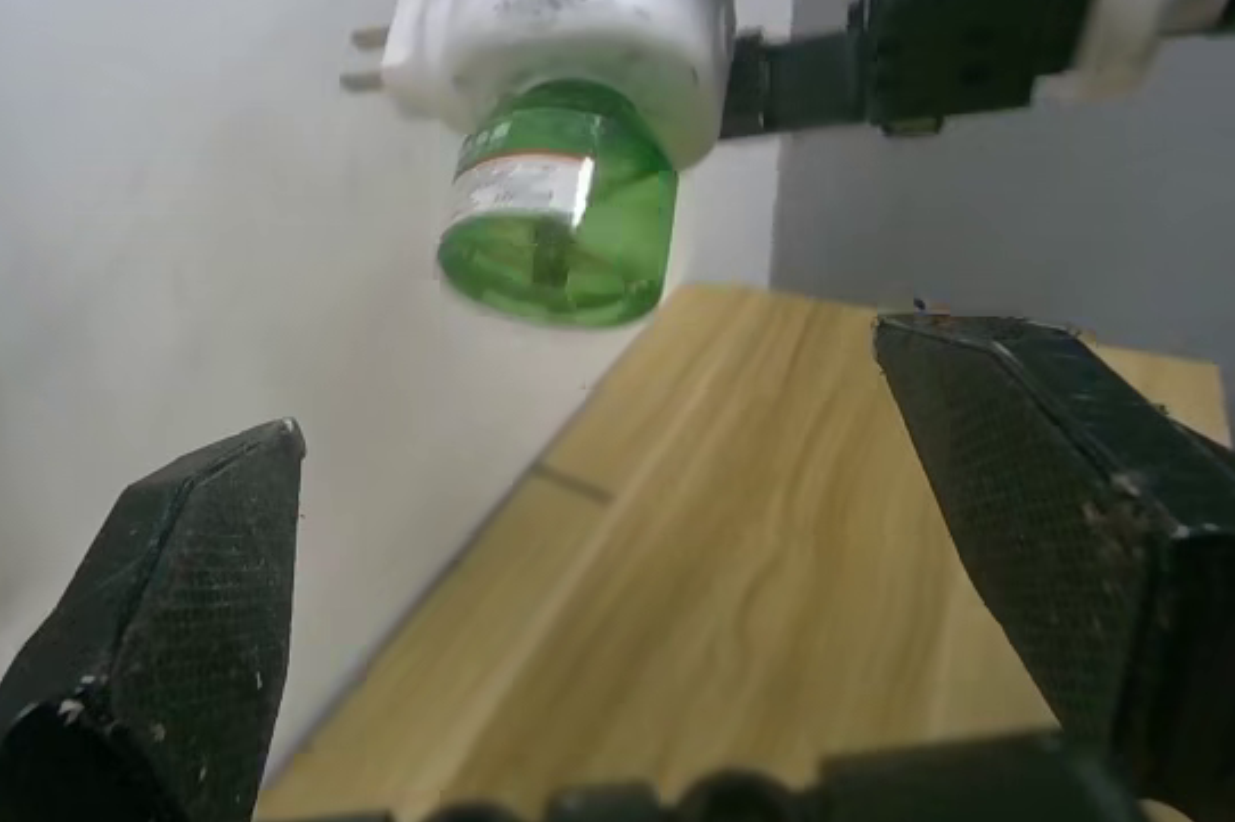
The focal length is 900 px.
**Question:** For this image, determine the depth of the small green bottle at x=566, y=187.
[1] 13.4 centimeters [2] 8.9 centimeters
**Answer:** 1

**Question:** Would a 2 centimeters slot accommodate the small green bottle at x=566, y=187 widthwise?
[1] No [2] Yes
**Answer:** 1

